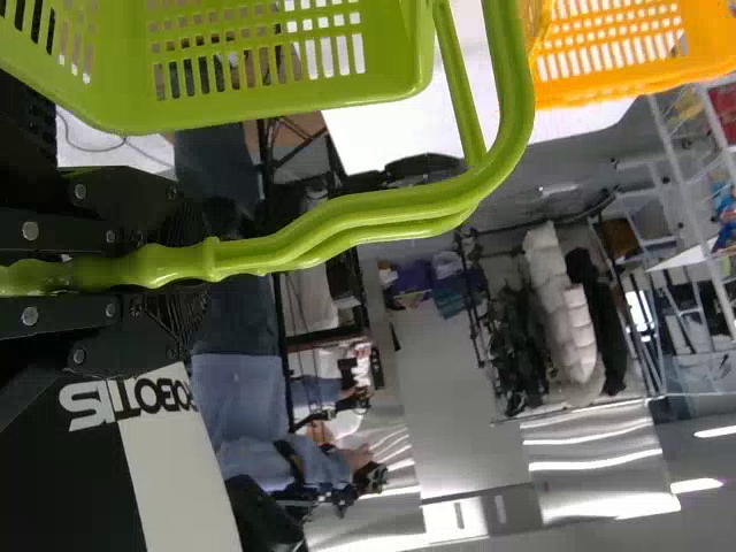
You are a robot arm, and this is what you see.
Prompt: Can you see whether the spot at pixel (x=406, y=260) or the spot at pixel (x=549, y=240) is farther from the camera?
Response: the spot at pixel (x=406, y=260)

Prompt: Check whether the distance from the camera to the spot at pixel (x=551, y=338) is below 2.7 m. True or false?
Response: false

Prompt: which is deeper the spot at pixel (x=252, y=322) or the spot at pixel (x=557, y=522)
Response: the spot at pixel (x=557, y=522)

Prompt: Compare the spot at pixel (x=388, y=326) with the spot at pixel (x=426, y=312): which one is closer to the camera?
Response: the spot at pixel (x=388, y=326)

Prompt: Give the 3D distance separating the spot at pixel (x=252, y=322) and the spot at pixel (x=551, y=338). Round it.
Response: 2.9 m

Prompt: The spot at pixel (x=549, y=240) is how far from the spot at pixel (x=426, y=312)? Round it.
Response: 2.1 m

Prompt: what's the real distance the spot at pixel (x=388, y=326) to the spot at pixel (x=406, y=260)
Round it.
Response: 0.7 m

